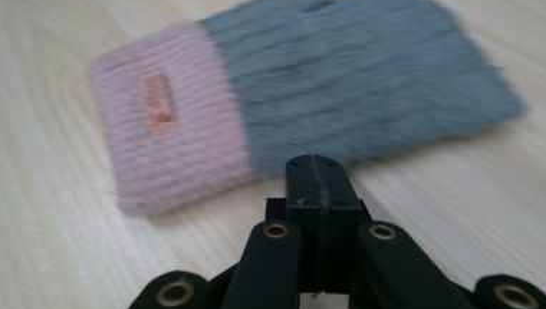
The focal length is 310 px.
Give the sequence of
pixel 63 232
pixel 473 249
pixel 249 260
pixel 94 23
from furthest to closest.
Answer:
pixel 94 23 → pixel 63 232 → pixel 473 249 → pixel 249 260

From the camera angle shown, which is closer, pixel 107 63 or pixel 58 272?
pixel 58 272

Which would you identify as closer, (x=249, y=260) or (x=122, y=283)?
(x=249, y=260)

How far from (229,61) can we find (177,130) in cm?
3.6

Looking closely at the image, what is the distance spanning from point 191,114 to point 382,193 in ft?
0.255

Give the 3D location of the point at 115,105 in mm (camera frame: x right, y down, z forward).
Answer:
(-65, -20, 129)

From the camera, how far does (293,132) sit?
11.5 cm

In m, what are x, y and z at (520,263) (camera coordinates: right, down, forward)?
(0.080, 0.035, 0.098)

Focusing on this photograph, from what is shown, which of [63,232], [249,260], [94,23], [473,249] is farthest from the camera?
[94,23]

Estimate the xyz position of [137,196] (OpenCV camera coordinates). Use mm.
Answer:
(-50, 15, 115)

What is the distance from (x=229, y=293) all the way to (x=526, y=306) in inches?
1.93

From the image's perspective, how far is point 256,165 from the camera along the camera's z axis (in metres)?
0.115

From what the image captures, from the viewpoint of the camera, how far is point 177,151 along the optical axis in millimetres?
117

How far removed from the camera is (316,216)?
72mm

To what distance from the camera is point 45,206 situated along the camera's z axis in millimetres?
128

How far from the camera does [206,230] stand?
0.379ft

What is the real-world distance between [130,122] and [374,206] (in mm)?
99

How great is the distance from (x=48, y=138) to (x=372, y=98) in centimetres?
14.2

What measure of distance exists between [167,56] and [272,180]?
71 mm

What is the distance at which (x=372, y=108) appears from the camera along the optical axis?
0.116 meters

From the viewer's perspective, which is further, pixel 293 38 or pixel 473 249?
pixel 293 38

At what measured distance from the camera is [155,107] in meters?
0.125

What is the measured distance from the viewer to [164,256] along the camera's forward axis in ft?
0.373
